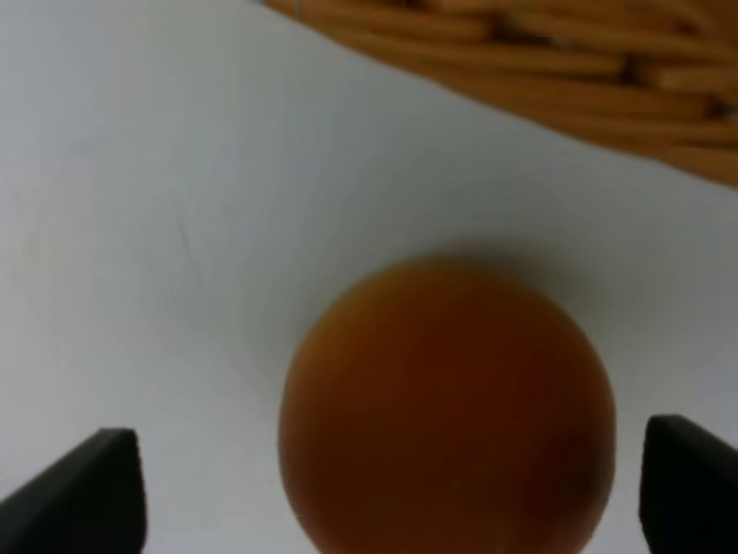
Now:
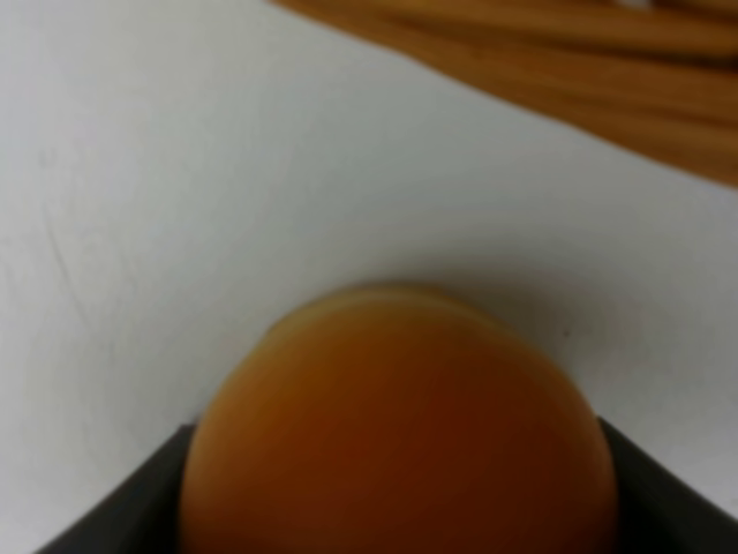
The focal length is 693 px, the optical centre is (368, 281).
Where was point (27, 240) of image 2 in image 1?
[162, 230]
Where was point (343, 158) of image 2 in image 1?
[388, 165]
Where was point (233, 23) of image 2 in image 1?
[309, 71]
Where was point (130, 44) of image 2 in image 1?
[237, 88]
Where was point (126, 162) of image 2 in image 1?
[232, 172]
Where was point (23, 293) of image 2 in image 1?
[158, 269]
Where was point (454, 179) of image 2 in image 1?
[472, 179]
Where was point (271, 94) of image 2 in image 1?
[336, 120]
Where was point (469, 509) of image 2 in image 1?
[480, 400]
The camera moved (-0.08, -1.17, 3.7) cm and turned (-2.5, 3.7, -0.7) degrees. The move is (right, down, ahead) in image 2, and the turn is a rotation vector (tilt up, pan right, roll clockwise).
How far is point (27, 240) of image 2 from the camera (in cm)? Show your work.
Match in image 1: (162, 230)
Lens distortion: small
Corrected for the turn = (162, 230) rotated by (2.5, -3.7, 0.7) degrees = (112, 195)
Parallax in x = 112 - 27 = 85 px
Pixels from centre = 112 - 368 = -256 px
Depth = (focal length * move right - pixels from centre * move ahead) / parallax = (693 * (-0.08) - (-256) * 3.7) / 85 = (-55.44 - (-947.2)) / 85 = 891.76 / 85 = 10.5 cm
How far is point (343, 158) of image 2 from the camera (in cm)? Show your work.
Match in image 1: (388, 165)
Lens distortion: small
Corrected for the turn = (388, 165) rotated by (2.5, -3.7, 0.7) degrees = (345, 134)
Parallax in y = 134 - 158 = -24 px
Pixels from centre = 134 - 281 = -147 px
Depth = (focal length * move down - pixels from centre * move ahead) / parallax = (693 * (-1.17) - (-147) * 3.7) / (-24) = (-810.81 - (-543.9)) / (-24) = -266.91 / (-24) = 11.1 cm
